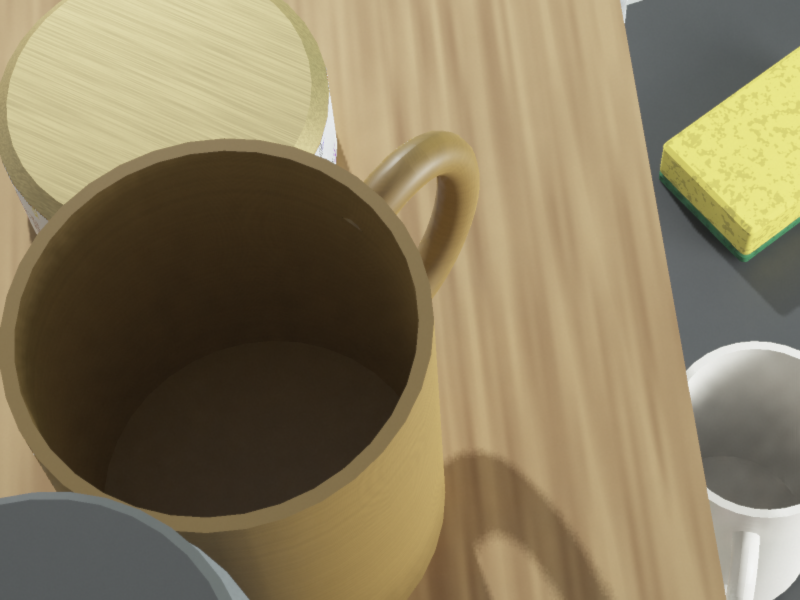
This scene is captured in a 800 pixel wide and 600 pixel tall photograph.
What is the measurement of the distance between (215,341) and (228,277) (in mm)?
32

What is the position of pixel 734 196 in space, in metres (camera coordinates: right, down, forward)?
(0.146, -0.045, 0.793)

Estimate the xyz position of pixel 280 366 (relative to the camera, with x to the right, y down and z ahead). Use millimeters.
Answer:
(-30, 17, 454)

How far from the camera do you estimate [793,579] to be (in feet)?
2.42

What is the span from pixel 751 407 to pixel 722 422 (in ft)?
0.06

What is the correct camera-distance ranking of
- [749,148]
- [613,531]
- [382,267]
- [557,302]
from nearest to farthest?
[382,267] < [613,531] < [557,302] < [749,148]

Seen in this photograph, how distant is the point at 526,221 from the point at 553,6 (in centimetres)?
6.9

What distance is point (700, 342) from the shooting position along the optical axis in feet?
2.61

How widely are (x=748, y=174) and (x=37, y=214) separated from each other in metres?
0.43

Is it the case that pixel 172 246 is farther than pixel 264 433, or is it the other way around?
pixel 264 433

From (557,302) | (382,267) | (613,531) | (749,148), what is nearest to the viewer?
(382,267)

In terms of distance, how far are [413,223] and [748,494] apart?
331 millimetres

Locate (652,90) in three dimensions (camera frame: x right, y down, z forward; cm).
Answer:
(11.9, -9.9, 85.4)

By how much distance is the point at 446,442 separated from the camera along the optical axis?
44.7cm

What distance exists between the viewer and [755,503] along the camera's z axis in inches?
29.67

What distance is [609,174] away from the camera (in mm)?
479

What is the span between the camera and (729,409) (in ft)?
2.36

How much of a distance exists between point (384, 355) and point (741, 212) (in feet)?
1.28

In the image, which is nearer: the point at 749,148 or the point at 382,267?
the point at 382,267

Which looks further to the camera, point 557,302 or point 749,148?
point 749,148

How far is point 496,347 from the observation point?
458mm

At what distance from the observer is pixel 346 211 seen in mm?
380

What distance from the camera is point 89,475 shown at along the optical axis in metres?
0.42
